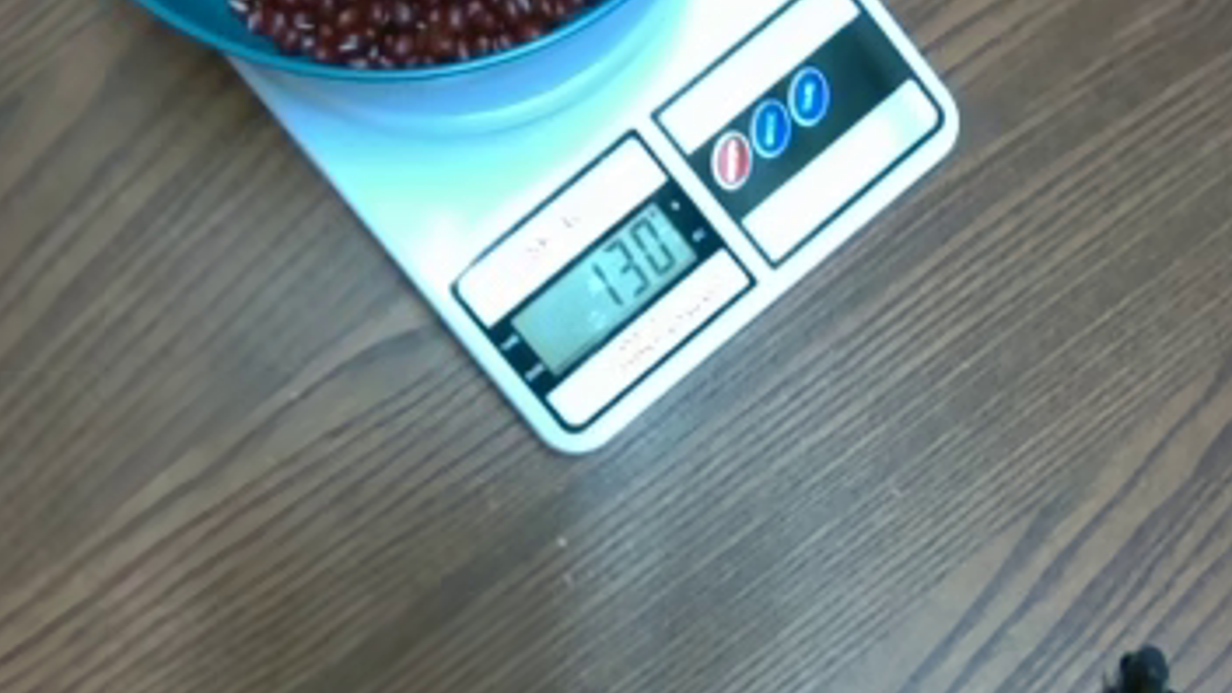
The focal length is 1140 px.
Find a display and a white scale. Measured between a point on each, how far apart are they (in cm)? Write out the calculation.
Display: at (635, 264), depth ≈ 31.7 cm
White scale: at (610, 187), depth ≈ 31.4 cm
Difference in the image plane ≈ 2.2 cm
Depth difference = 31.7 - 31.4 = 0.3 cm
Straight-line distance = sqrt(difference in the image plane^2 + depth difference^2) = sqrt(2.2^2 + 0.3^2) = 2.2 cm
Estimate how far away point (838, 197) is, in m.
0.321
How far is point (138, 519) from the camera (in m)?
0.324
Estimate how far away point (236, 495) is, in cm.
32.5
